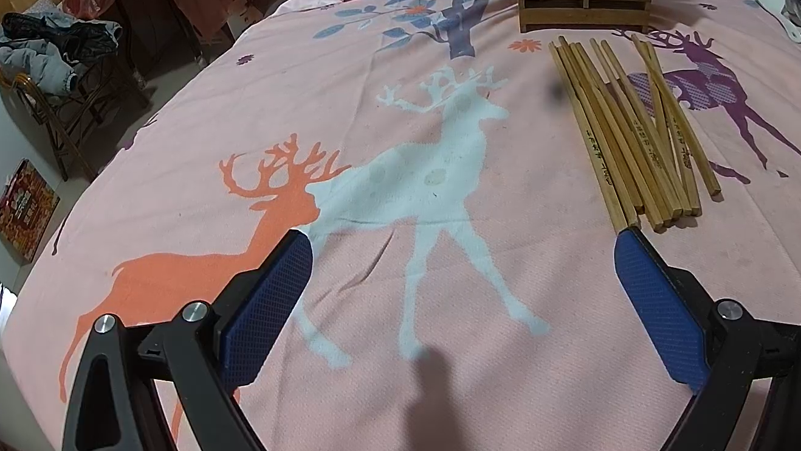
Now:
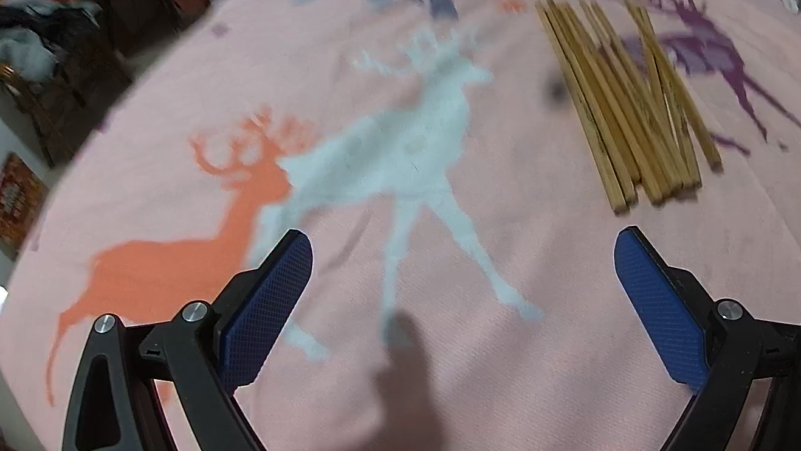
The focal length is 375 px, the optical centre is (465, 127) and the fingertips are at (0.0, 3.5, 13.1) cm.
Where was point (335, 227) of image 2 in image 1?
[359, 248]
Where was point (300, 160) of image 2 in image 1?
[326, 186]
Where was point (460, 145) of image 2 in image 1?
[477, 177]
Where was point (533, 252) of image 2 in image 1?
[543, 273]
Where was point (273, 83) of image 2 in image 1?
[297, 112]
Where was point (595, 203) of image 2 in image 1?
[601, 229]
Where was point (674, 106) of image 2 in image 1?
[677, 138]
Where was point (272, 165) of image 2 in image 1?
[299, 190]
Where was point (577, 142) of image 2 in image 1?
[584, 173]
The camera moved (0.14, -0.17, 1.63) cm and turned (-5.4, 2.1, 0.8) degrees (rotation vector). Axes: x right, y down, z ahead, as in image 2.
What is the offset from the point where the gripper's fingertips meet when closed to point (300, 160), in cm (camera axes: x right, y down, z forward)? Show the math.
Match in image 1: (326, 186)
Lens distortion: too large to triangulate
Depth: about 19.3 cm
Right of the camera: about -9.2 cm
Down from the camera: about 1.9 cm
Offset = (right, down, depth) - fingertips = (-9.2, 1.9, 19.3) - (0.0, 3.5, 13.1) = (-9.2, -1.6, 6.2) cm
Between the fingers? no
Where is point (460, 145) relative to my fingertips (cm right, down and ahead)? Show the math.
Match in image 1: (477, 177)
Lens distortion: small
Corrected for the turn = (477, 177) rotated by (5.4, -2.1, -0.8) degrees = (464, 141)
Parallax in x = 464 - 460 = 4 px, too small to triangulate
Depth: about 19.5 cm
Right of the camera = (x - centre x) * depth / focal length = (460 - 465) * 19.5 / 375 = -0.3 cm
Down from the camera = (y - centre y) * depth / focal length = (145 - 127) * 19.5 / 375 = 0.9 cm
Offset = (right, down, depth) - fingertips = (-0.3, 0.9, 19.5) - (0.0, 3.5, 13.1) = (-0.3, -2.6, 6.4) cm
Between the fingers? no
